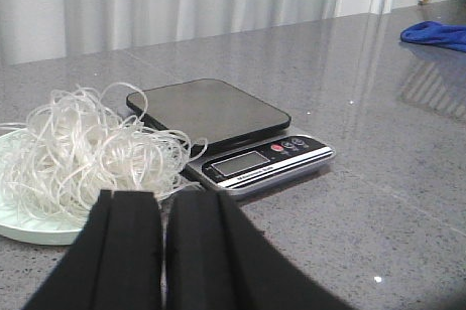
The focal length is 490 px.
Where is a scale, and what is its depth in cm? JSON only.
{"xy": [254, 152], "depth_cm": 47.0}
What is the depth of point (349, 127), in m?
0.589
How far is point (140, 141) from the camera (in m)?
0.399
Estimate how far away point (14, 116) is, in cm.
58.4
